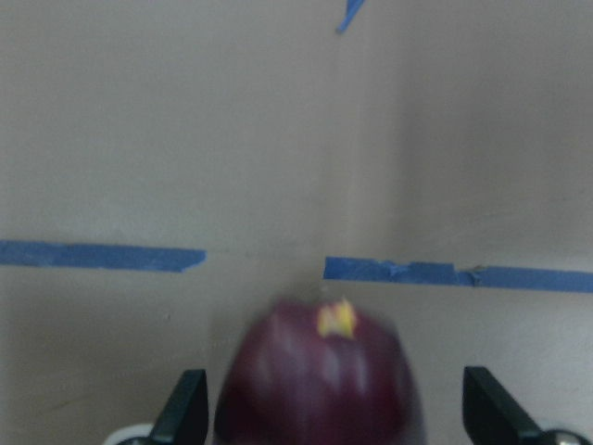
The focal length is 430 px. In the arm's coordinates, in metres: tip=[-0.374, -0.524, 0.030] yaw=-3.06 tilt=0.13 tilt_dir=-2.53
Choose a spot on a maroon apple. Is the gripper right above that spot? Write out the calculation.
Maroon apple: pixel (320, 375)
Spot straight below the gripper: (329, 372)
Offset right in the image ≈ -0.004 m
Offset up in the image ≈ -0.002 m
Image right, in the arm's axes = (cos(yaw), sin(yaw)) = (cos(-3.06), sin(-3.06)) = (-0.997, -0.082)
Image up, in the arm's axes = (-sin(yaw), cos(yaw)) = (0.082, -0.997)
Move = offset right × image right + offset up × image up = -0.004 × (-0.997, -0.082) + (-0.002) × (0.082, -0.997) = (0.004, 0.002) m
Goal = tip + move = (-0.374, -0.524) + (0.004, 0.002) = (-0.370, -0.522) m
Distance to move = √(0.004² + 0.002²) = 0.004 m
Lined up (within 0.02 m)? 0.004 < 0.02, so yes
